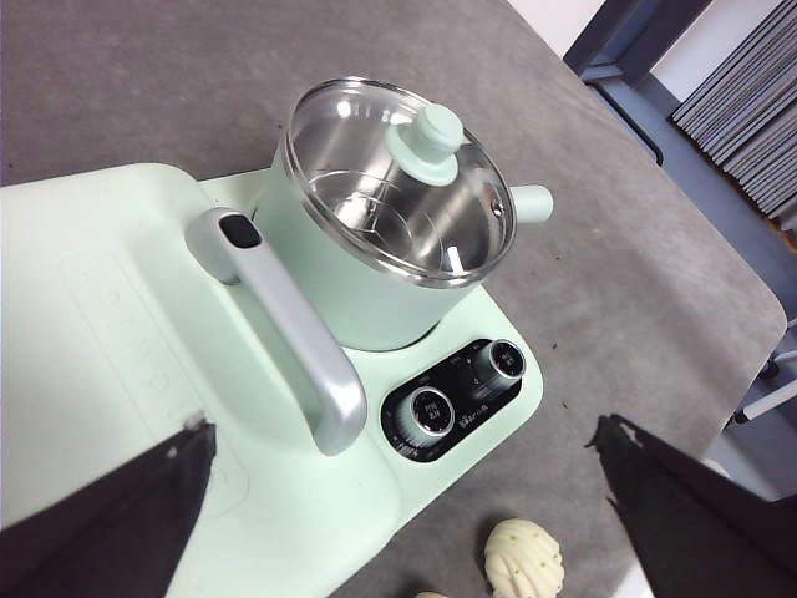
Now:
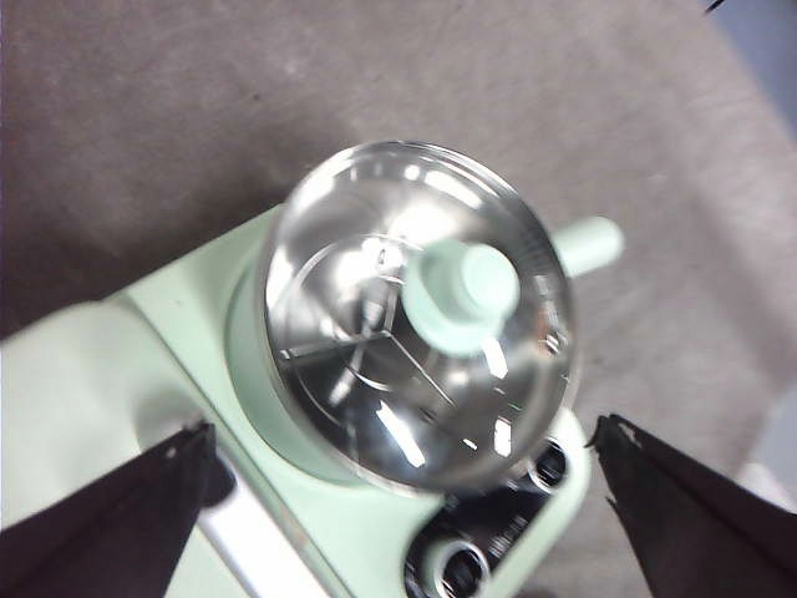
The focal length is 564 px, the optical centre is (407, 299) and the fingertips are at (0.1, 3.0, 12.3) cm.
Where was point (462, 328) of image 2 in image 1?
[430, 165]
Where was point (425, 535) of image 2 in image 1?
[399, 392]
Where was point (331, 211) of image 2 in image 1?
[338, 132]
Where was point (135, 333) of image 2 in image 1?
[191, 184]
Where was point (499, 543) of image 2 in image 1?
[467, 419]
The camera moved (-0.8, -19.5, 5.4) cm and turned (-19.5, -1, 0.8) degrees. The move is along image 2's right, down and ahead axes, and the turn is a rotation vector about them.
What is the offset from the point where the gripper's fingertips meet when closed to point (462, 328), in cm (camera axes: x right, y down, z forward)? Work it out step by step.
Match in image 1: (430, 165)
Lens distortion: small
Corrected for the turn = (430, 165) rotated by (19.5, 1, -0.8) degrees = (441, -66)
Shift in y = -66 - 328 = -394 px
Pixels from centre = -66 - 299 = -365 px
Depth = (focal length * move down - pixels from centre * move ahead) / shift = (564 * (-19.5) - (-365) * 5.4) / (-394) = (-10998 - (-1971)) / (-394) = -9027 / (-394) = 22.9 cm
Right of the camera = (x - centre x) * depth / focal length = (462 - 407) * 22.9 / 564 = 2.2 cm
Down from the camera = (y - centre y) * depth / focal length = (328 - 299) * 22.9 / 564 = 1.2 cm
Offset = (right, down, depth) - fingertips = (2.2, 1.2, 22.9) - (0.1, 3.0, 12.3) = (2.1, -1.8, 10.6) cm
Between the fingers? no
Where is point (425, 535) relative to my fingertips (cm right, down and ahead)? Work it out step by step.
Match in image 1: (399, 392)
Lens distortion: small
Corrected for the turn = (399, 392) rotated by (19.5, 1, -0.8) degrees = (409, 198)
Shift in y = 198 - 535 = -337 px
Pixels from centre = 198 - 299 = -101 px
Depth = (focal length * move down - pixels from centre * move ahead) / shift = (564 * (-19.5) - (-101) * 5.4) / (-337) = (-10998 - (-545.4)) / (-337) = -10452.6 / (-337) = 31.0 cm
Right of the camera = (x - centre x) * depth / focal length = (425 - 407) * 31.0 / 564 = 1.0 cm
Down from the camera = (y - centre y) * depth / focal length = (535 - 299) * 31.0 / 564 = 13.0 cm
Offset = (right, down, depth) - fingertips = (1.0, 13.0, 31.0) - (0.1, 3.0, 12.3) = (0.9, 10.0, 18.7) cm
Between the fingers? no
